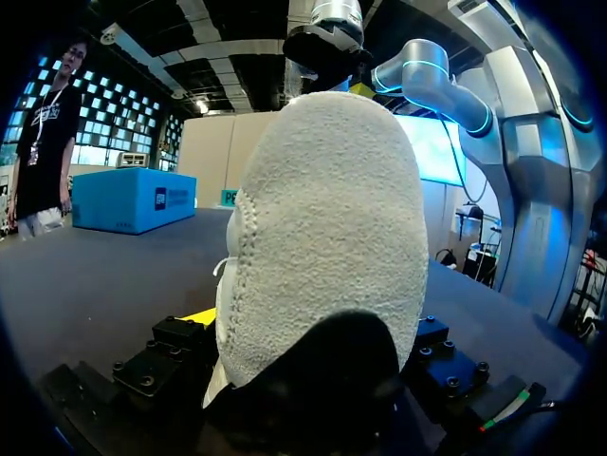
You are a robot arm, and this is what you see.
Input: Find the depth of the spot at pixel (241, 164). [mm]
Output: Maybe 2262 millimetres.
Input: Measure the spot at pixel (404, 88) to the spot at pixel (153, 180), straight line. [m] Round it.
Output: Approximately 0.62 metres.
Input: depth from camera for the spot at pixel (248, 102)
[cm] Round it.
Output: The depth is 496 centimetres.
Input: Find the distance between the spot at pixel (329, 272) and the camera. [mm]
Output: Depth: 52 millimetres.
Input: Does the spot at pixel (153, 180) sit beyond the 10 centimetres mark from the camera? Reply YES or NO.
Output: YES.
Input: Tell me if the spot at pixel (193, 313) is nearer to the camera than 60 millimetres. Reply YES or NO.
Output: NO.
